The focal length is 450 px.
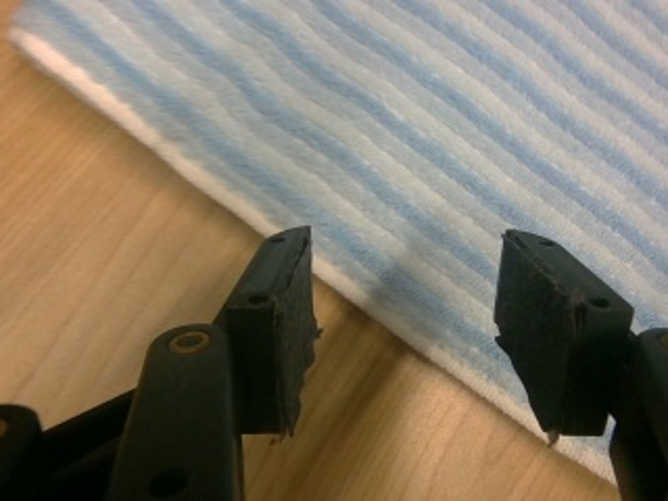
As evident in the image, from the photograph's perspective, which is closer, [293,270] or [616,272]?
[293,270]

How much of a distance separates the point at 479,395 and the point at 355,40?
0.394 feet

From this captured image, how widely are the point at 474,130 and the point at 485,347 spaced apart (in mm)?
70

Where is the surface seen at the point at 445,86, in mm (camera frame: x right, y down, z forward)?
(37, -54, 148)

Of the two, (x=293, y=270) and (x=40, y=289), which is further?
(x=40, y=289)

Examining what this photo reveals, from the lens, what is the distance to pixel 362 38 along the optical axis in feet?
0.490

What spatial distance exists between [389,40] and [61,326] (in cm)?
13.3

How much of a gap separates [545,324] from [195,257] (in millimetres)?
99

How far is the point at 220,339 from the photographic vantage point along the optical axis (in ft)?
0.232

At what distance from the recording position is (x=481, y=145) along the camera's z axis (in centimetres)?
14.6

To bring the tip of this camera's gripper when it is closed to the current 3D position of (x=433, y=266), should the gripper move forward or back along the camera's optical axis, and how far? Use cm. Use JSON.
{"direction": "forward", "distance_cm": 2.7}

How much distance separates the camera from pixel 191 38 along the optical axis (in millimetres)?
148

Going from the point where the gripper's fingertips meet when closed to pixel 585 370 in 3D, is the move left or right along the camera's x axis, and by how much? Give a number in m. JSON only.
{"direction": "right", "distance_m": 0.023}

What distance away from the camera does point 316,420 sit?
13.1 centimetres

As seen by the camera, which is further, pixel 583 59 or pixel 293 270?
pixel 583 59

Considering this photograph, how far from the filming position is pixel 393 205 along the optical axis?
141 mm

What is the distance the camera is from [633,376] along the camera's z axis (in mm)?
65

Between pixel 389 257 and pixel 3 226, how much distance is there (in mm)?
113

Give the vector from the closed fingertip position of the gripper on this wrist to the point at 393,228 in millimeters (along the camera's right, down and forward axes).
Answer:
(1, -14, 28)

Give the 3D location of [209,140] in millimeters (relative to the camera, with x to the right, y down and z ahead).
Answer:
(-38, -34, 142)

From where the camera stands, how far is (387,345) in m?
0.136

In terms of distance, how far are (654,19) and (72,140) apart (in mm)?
202

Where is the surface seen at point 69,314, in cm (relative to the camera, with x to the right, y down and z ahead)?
(-7.5, 1.8, 13.3)

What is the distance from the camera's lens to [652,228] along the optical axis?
0.474 ft

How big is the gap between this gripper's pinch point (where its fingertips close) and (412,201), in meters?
0.038
